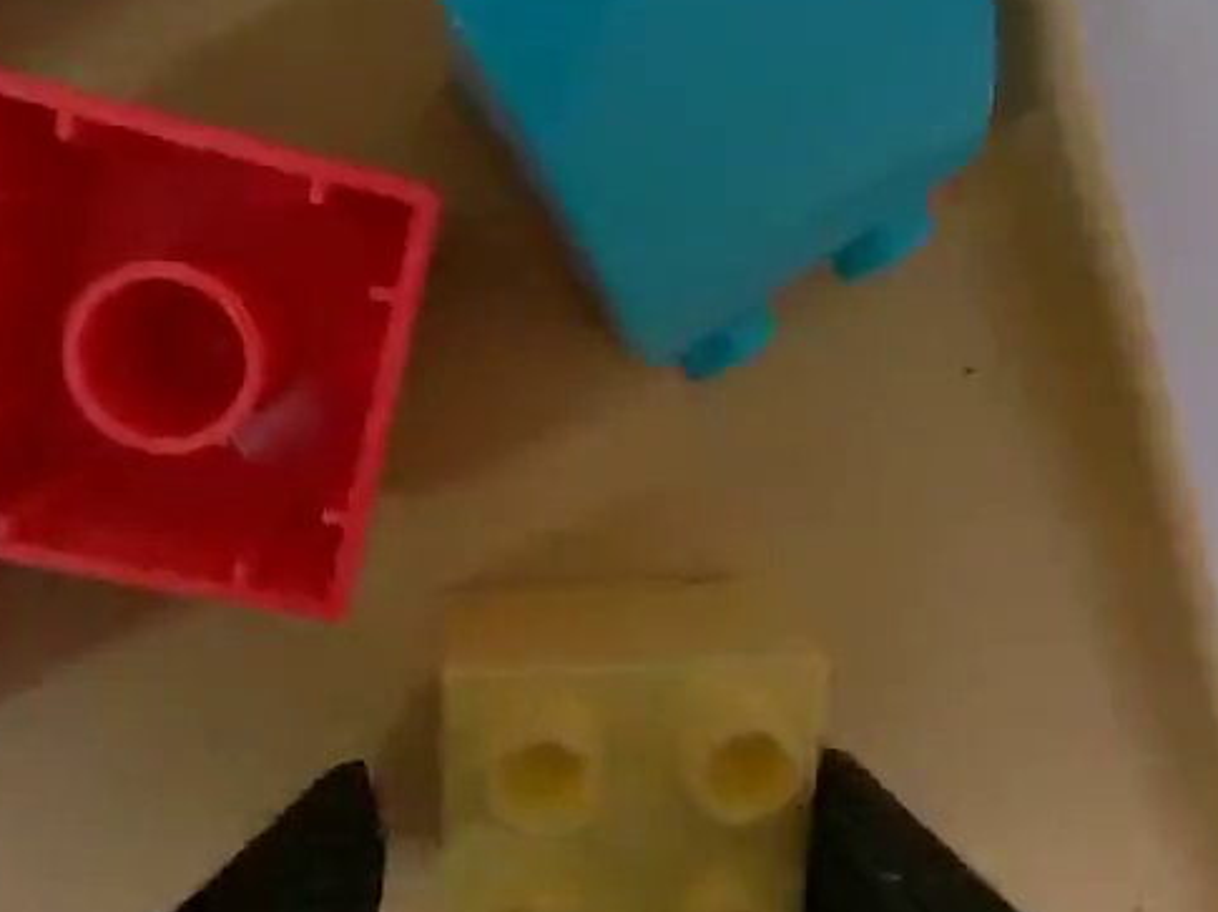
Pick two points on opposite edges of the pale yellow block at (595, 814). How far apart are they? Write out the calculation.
True span ≈ 3.1 cm
Edges: (445, 814), (807, 814)
Span in the image = 807 − 445 = 362 px
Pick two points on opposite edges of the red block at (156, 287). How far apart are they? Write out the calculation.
True span ≈ 3.2 cm
Edges: (92, 573), (193, 127)
Span in the image = √((193 − 92)² + (573 − 127)²) = 457 px
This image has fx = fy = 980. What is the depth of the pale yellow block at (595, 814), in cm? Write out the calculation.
Depth = focal length × true span ÷ span in the image = 980 × 3.1 ÷ 362 = 8.4 cm
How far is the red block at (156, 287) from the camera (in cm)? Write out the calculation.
Depth = focal length × true span ÷ span in the image = 980 × 3.2 ÷ 457 = 6.9 cm
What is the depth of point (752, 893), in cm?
8.4
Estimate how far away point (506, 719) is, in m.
0.080
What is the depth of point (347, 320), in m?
0.074
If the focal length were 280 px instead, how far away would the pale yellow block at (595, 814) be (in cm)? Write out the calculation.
Depth = focal length × true span ÷ span in the image = 280 × 3.1 ÷ 362 = 2.4 cm
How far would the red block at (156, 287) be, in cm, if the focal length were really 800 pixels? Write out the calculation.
Depth = focal length × true span ÷ span in the image = 800 × 3.2 ÷ 457 = 5.6 cm
